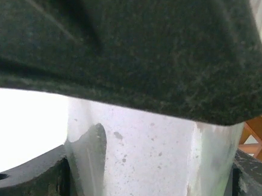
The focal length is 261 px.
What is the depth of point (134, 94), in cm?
5.1
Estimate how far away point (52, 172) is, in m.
0.084
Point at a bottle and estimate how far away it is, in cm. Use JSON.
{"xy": [152, 172], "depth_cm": 8.5}
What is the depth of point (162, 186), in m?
0.087
